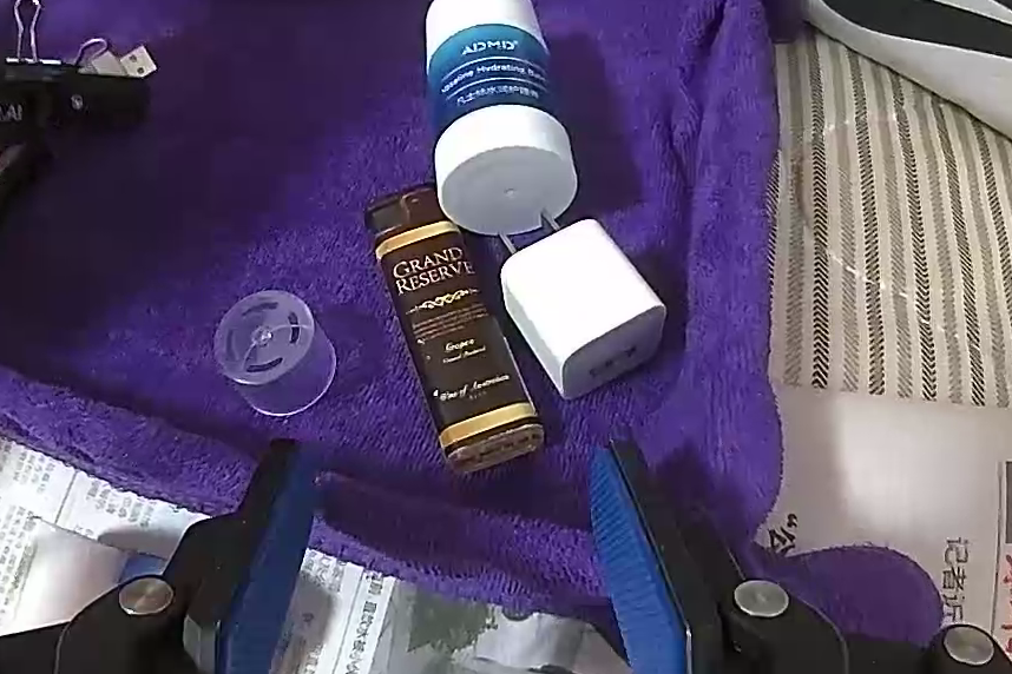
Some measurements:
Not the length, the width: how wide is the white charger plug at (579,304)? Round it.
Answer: Something like 3 cm.
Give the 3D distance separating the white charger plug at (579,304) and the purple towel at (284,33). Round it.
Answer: Roughly 18 cm.
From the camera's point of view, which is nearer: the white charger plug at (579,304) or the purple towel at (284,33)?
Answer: Closer: the white charger plug
